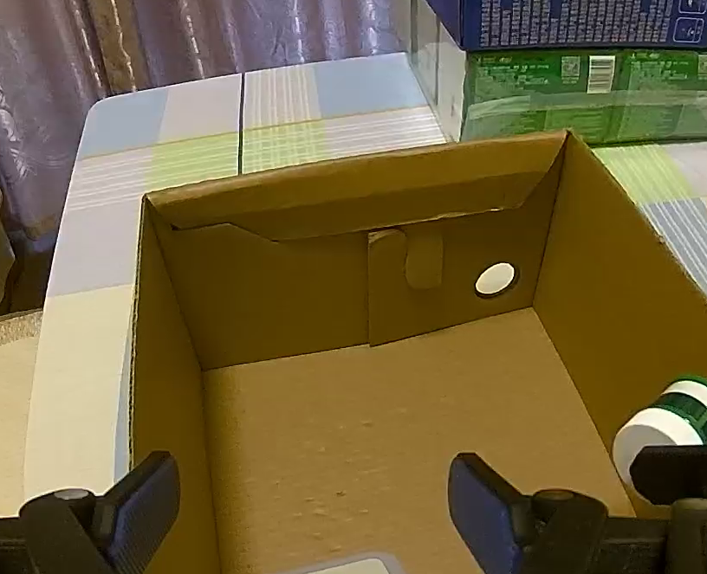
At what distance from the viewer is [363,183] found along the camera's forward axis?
296 millimetres

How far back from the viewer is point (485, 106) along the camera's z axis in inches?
18.49

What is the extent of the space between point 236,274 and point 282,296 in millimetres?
29

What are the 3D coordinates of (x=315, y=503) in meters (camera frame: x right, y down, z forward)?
(-0.018, 0.107, 0.310)

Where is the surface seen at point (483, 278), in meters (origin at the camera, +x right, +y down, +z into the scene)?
(0.075, -0.005, 0.368)

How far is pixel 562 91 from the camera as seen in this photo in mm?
469

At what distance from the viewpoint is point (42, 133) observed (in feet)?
4.697

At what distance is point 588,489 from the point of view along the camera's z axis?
1.004 ft

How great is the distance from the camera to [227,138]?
544 millimetres

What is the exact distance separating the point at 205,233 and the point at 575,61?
320 millimetres

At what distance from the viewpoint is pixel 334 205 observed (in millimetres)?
301

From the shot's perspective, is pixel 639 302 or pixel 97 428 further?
pixel 97 428

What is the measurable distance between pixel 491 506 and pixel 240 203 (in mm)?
209

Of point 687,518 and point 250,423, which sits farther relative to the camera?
point 250,423

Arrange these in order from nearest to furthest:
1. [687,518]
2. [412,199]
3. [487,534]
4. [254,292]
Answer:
[687,518]
[487,534]
[412,199]
[254,292]

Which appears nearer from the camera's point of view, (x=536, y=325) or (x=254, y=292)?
(x=254, y=292)

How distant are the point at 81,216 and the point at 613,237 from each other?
1.268 ft

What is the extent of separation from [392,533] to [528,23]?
0.349 meters

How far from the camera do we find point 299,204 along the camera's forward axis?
29.8 centimetres

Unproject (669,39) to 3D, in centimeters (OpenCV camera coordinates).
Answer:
(25.2, -19.7, 44.5)

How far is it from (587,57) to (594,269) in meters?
0.228

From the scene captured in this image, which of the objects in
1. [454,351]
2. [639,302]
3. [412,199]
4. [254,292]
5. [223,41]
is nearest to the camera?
[639,302]

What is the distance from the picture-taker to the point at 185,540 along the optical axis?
0.233m
